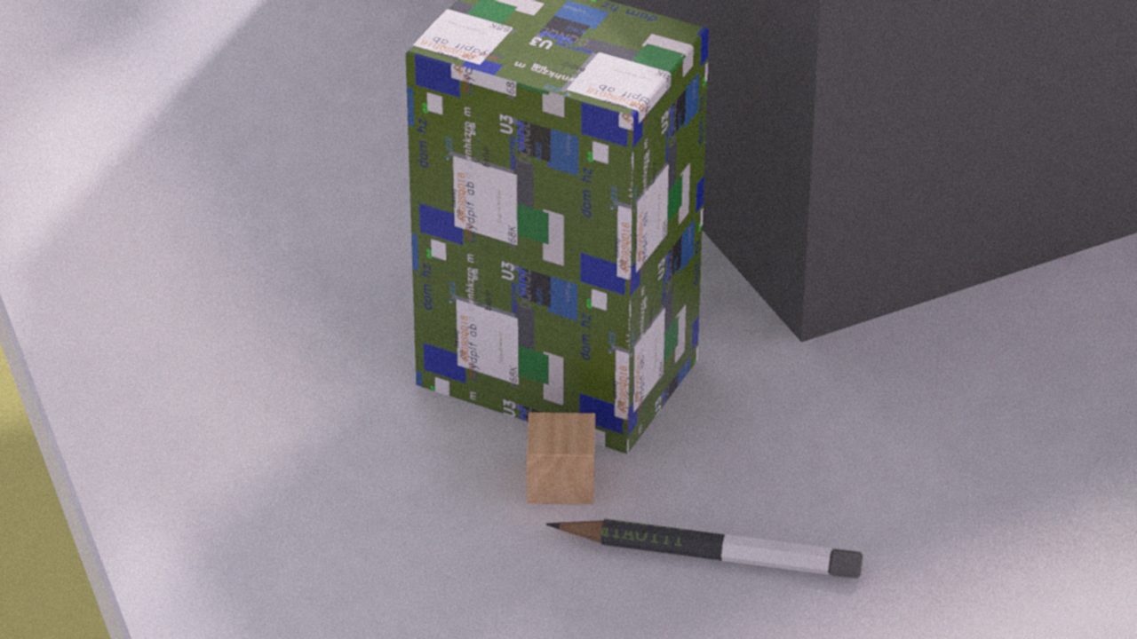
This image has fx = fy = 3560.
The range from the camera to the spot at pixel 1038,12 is 1.37 meters.
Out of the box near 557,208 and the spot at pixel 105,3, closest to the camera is the box near 557,208.
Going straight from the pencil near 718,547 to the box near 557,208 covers 0.14 meters.
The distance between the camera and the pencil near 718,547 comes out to 1.31 meters.
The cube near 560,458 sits 1.32 meters from the camera.
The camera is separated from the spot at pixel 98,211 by 1.48 meters.
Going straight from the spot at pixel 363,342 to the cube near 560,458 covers 0.13 meters.
